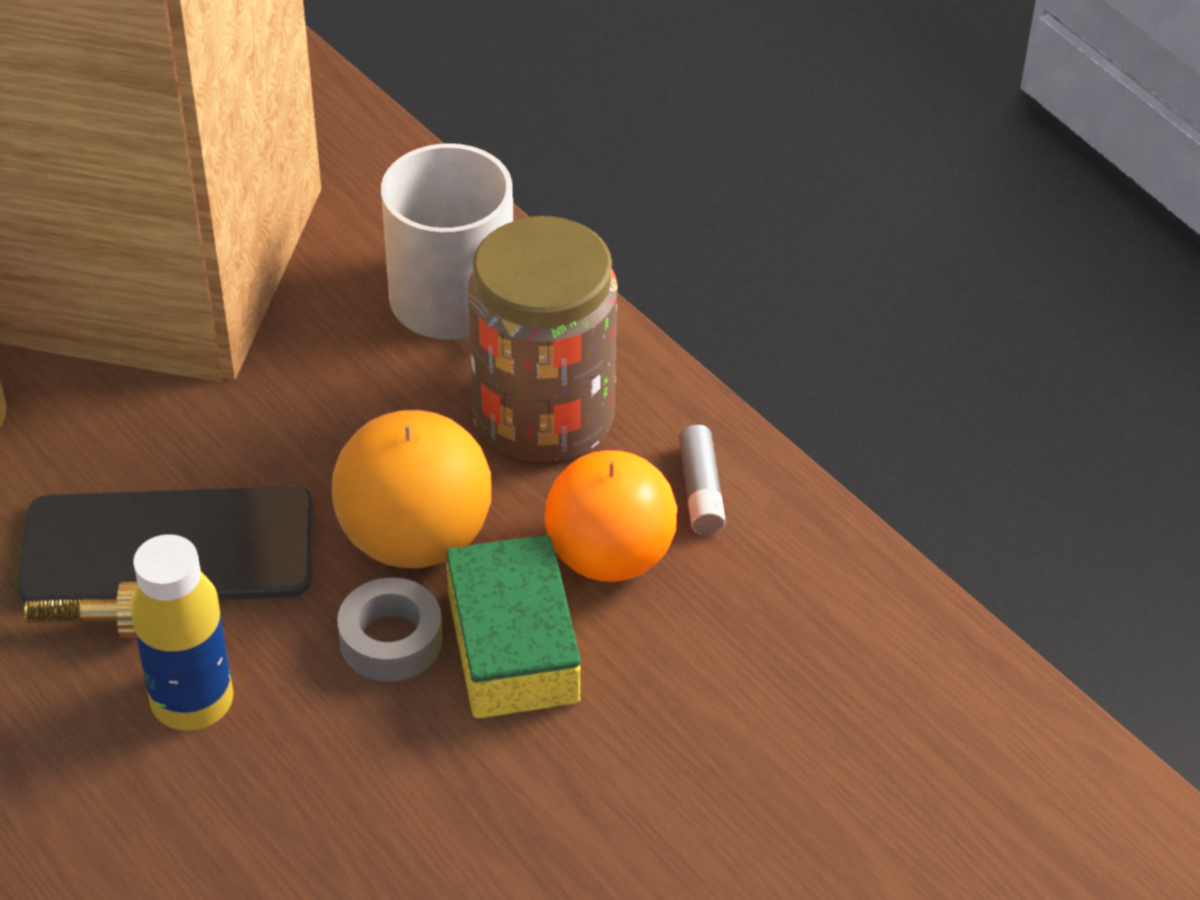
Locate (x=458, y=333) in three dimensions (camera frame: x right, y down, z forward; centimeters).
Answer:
(-8.2, -6.7, 143.9)

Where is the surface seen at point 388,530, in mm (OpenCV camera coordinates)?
(-109, 41, 1278)

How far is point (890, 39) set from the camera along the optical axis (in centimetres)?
264.6

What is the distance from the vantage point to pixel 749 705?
1269 mm

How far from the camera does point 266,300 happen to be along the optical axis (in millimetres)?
1453

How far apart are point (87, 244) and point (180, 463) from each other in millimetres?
130

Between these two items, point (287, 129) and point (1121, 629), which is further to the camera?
point (1121, 629)

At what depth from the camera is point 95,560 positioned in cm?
131.8

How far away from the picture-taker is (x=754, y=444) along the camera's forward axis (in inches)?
54.70

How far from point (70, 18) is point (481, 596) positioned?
35.5cm

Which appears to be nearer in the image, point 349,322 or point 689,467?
point 689,467

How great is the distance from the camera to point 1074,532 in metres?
2.19

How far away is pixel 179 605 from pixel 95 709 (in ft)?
0.35

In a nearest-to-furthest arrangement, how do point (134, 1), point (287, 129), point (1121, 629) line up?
point (134, 1)
point (287, 129)
point (1121, 629)

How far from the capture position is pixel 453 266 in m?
1.40

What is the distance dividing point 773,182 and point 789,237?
0.266 ft

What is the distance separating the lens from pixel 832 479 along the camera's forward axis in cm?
137.2
